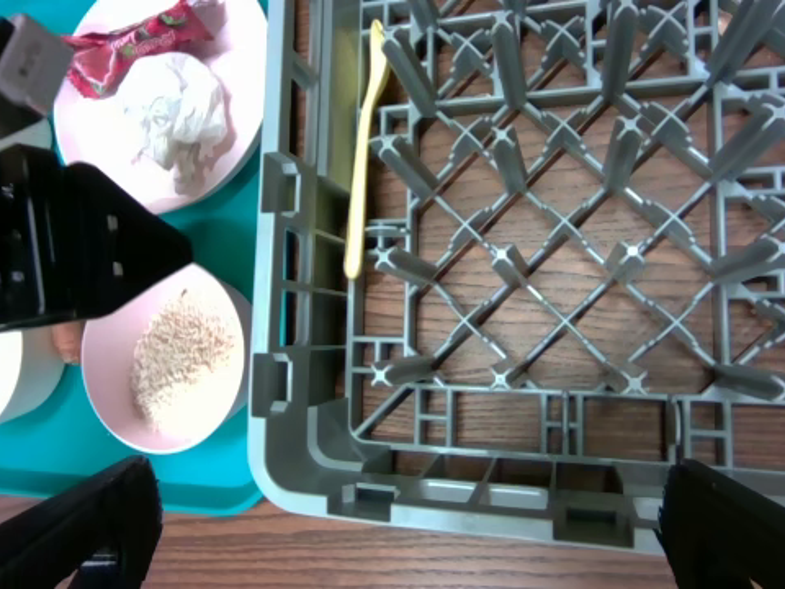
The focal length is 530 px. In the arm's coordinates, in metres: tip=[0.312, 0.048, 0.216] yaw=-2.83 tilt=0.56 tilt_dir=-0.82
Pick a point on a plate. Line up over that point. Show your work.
Plate: at (112, 121)
Where the gripper would land: (508, 383)
Error right in the picture ~ -0.291 m
Error up in the picture ~ 0.183 m
Picture right, in the arm's axes = (cos(yaw), sin(yaw)) = (cos(-2.83), sin(-2.83)) = (-0.952, -0.307)
Picture up, in the arm's axes = (-sin(yaw), cos(yaw)) = (0.307, -0.952)
Move = error right * picture right + error up * picture up = -0.291 * (-0.952, -0.307) + 0.183 * (0.307, -0.952) = (0.333, -0.085) m
Goal = tip + move = (0.312, 0.048) + (0.333, -0.085) = (0.645, -0.037) m
Distance to move = sqrt(0.333**2 + (-0.085)**2) = 0.344 m
Lined up already (within 0.02 m)? 0.344 >= 0.02, so no
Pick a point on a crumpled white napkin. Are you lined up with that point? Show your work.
Crumpled white napkin: at (179, 107)
Where the gripper would land: (508, 383)
Error right in the picture ~ -0.213 m
Error up in the picture ~ 0.176 m
Picture right, in the arm's axes = (cos(yaw), sin(yaw)) = (cos(-2.83), sin(-2.83)) = (-0.952, -0.307)
Picture up, in the arm's axes = (-sin(yaw), cos(yaw)) = (0.307, -0.952)
Move = error right * picture right + error up * picture up = -0.213 * (-0.952, -0.307) + 0.176 * (0.307, -0.952) = (0.257, -0.102) m
Goal = tip + move = (0.312, 0.048) + (0.257, -0.102) = (0.569, -0.054) m
Distance to move = sqrt(0.257**2 + (-0.102)**2) = 0.277 m
Lined up (within 0.02 m)? 0.277 >= 0.02, so no
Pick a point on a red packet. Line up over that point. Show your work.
Red packet: at (136, 40)
Where the gripper would land: (508, 383)
Error right in the picture ~ -0.241 m
Error up in the picture ~ 0.221 m
Picture right, in the arm's axes = (cos(yaw), sin(yaw)) = (cos(-2.83), sin(-2.83)) = (-0.952, -0.307)
Picture up, in the arm's axes = (-sin(yaw), cos(yaw)) = (0.307, -0.952)
Move = error right * picture right + error up * picture up = -0.241 * (-0.952, -0.307) + 0.221 * (0.307, -0.952) = (0.297, -0.136) m
Goal = tip + move = (0.312, 0.048) + (0.297, -0.136) = (0.609, -0.088) m
Distance to move = sqrt(0.297**2 + (-0.136)**2) = 0.327 m
Lined up already (within 0.02 m)? 0.327 >= 0.02, so no
